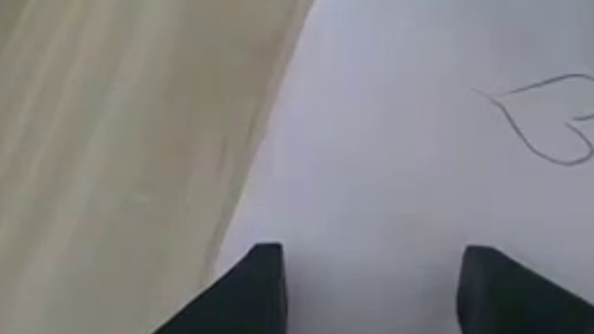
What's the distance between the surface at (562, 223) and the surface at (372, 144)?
2.6 cm.
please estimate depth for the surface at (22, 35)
10.7 cm.
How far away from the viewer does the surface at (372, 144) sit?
9.7 cm.
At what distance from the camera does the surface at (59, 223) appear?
9.9 cm.
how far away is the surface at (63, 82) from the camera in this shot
10.4 cm.
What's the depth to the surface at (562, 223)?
9.3 cm.
